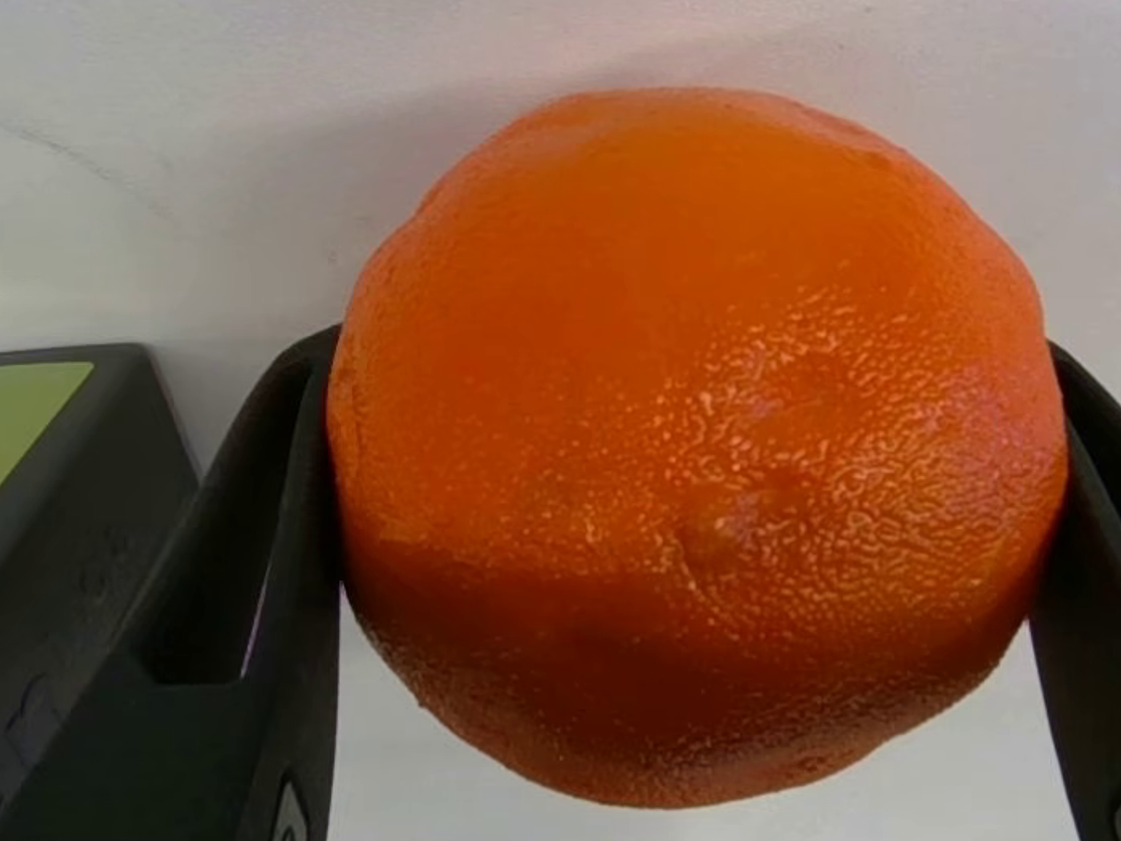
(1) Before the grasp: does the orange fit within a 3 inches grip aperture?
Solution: yes
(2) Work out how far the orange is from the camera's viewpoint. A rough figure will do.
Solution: roughly 3 inches
